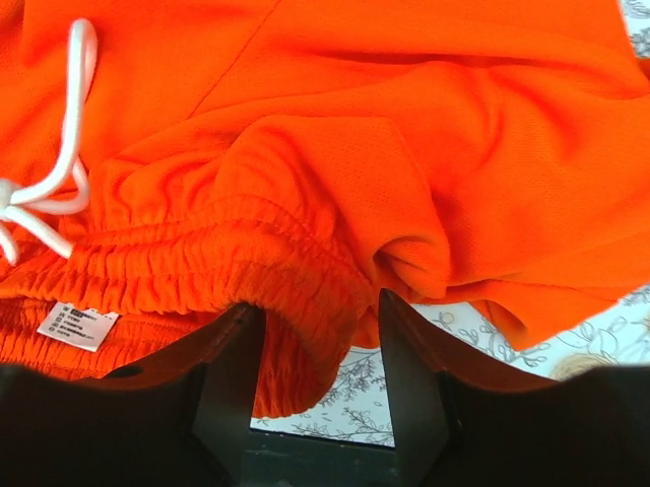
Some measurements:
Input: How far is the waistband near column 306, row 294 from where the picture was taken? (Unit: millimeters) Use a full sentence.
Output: The camera is separated from the waistband near column 306, row 294 by 148 mm.
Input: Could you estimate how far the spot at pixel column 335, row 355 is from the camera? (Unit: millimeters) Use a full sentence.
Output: In this image, the depth of the spot at pixel column 335, row 355 is roughly 154 mm.
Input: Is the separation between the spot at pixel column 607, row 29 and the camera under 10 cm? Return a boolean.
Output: false
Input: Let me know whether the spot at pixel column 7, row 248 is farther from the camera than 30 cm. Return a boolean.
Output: false
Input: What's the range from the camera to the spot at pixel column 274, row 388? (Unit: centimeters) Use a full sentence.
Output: From the viewpoint of this photo, the spot at pixel column 274, row 388 is 15.0 cm away.
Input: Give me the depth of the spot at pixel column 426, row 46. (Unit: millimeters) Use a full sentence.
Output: The range from the camera to the spot at pixel column 426, row 46 is 164 mm.
